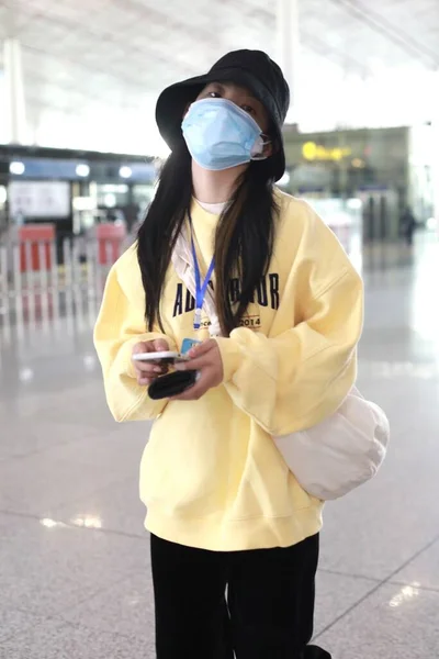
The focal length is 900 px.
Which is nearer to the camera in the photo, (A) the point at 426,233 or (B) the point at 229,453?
(B) the point at 229,453

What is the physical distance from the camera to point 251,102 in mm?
2018

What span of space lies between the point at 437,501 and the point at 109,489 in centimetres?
167

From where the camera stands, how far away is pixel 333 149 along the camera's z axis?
133 feet

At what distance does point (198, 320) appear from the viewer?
1.94 meters

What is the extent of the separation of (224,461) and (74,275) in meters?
18.4

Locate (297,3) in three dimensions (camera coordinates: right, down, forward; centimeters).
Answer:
(291, -1206, 3353)

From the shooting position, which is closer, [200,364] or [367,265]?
[200,364]

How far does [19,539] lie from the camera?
4.03 meters

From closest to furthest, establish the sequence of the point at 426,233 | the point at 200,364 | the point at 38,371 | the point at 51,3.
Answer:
the point at 200,364
the point at 38,371
the point at 51,3
the point at 426,233

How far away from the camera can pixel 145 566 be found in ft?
12.1

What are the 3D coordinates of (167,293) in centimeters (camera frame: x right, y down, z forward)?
(-12, -8, 201)

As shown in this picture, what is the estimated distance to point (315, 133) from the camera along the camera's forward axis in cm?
3903

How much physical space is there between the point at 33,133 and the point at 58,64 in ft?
62.4

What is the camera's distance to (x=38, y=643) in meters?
3.04

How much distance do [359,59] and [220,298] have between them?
154 feet

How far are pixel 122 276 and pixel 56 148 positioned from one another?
22.2 meters

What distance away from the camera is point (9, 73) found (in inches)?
1457

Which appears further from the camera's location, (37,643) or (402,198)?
(402,198)

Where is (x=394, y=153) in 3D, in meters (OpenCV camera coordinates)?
(7.94, -7.99, 41.03)

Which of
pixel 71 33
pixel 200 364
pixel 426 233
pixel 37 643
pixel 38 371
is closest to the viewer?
pixel 200 364

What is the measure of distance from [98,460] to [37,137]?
204 ft

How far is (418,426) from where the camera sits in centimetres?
586
